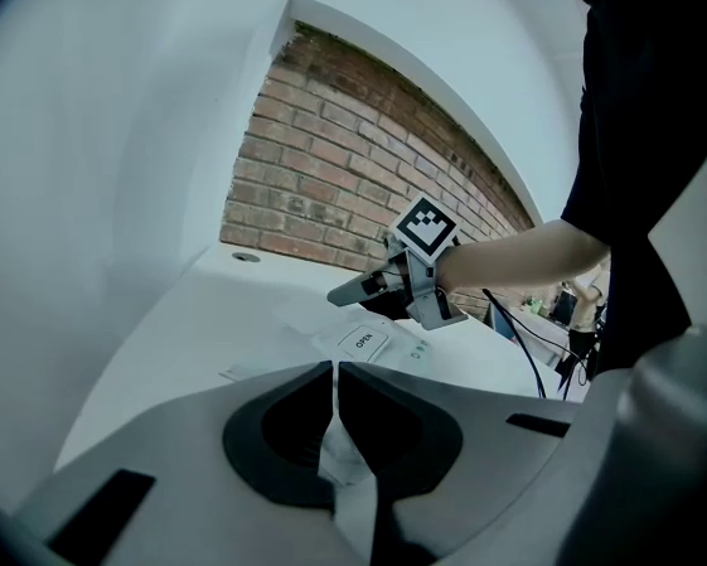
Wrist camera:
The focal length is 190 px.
Which is farther out, point (261, 324) or point (406, 134)?
Of point (261, 324) and point (406, 134), the more distant from the viewpoint is point (406, 134).
Estimate the distance from the camera to point (373, 276). (Unit: inches) No need to be exact.
In this image, the depth of point (373, 276) is roughly 9 inches.
Is the separation between point (327, 136) and the camera under 14 inches?
no
Does the camera see point (334, 121) at a greater distance than point (434, 121)?
no
Could you tell me how far apart point (251, 320) and point (434, 121) really are (inches)? No need to be exact.
The straight-line distance between point (251, 320) and point (434, 121) is 35 inches.
